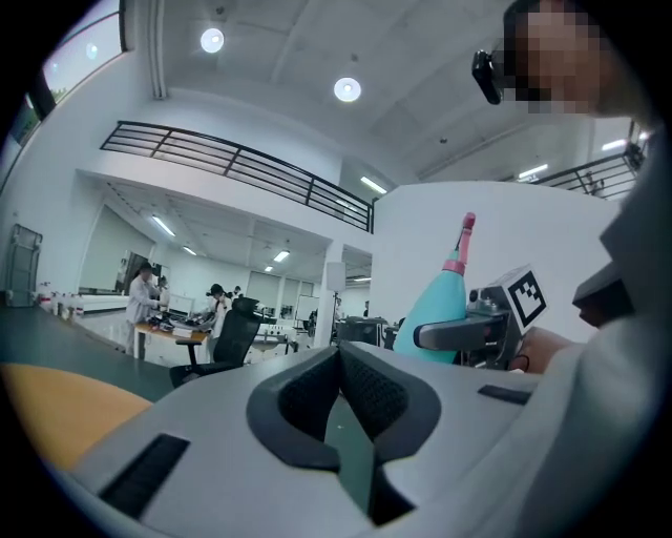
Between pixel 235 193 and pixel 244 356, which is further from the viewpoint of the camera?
pixel 235 193

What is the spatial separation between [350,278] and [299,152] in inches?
167.91

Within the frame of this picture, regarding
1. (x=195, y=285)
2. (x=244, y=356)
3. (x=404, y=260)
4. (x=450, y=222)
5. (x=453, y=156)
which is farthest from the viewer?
(x=195, y=285)

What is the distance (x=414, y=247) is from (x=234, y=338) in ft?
8.257

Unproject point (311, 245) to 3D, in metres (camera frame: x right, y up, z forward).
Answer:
(-0.551, 0.499, 3.553)

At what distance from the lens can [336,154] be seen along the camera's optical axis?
330.3cm

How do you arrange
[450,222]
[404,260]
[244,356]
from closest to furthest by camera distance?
[244,356] → [450,222] → [404,260]

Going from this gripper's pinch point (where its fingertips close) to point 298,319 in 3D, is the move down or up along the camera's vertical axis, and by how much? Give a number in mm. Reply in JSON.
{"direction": "down", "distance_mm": 1632}

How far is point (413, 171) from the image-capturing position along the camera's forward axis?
15.209 ft

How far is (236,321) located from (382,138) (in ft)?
17.488

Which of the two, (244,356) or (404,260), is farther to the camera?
(404,260)

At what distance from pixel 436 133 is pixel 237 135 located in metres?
4.725

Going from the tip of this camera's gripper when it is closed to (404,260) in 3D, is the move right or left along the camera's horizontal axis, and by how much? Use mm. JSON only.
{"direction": "right", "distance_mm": 1084}

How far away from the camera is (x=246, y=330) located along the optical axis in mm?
1111

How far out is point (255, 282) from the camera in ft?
19.341

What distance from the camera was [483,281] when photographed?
141.3cm

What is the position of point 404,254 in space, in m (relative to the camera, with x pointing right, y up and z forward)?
(1.102, 0.200, 2.412)

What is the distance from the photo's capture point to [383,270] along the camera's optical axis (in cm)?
271.9

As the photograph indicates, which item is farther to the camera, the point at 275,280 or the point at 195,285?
the point at 275,280

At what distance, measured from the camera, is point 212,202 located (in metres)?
1.711

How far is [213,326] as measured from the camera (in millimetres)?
1880

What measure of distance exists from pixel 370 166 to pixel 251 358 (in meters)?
4.751

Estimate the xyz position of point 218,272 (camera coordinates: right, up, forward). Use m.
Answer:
(-4.303, -0.198, 5.099)

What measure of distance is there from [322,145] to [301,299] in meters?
4.313

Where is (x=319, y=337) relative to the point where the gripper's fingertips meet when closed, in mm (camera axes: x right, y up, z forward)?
(-249, -1017, 2174)

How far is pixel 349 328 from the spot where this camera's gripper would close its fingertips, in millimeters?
2020

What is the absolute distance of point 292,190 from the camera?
8.258 feet
